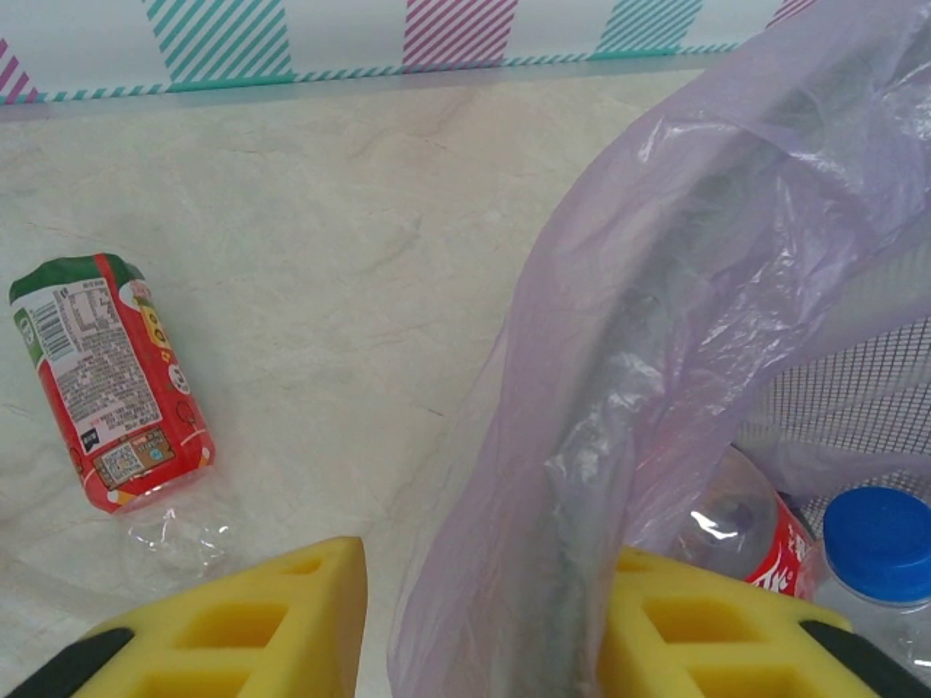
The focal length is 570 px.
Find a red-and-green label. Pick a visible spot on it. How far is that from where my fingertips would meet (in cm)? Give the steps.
Where the fingertips would meet: pixel (462, 567), depth ≈ 9.3 cm
Red-and-green label: pixel (111, 386), depth ≈ 26.5 cm
Forward = object depth − fingertip depth = 26.5 − 9.3 = 17.2 cm
Right of the fingertips ≈ -16.3 cm
Down from the fingertips ≈ -1.9 cm
Total distance = √(forward² + right² + down²) = √(17.2² + (-16.3)² + (-1.9)²) = 23.8 cm
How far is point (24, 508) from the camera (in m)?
0.297
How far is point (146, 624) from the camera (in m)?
0.064
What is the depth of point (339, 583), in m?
0.075
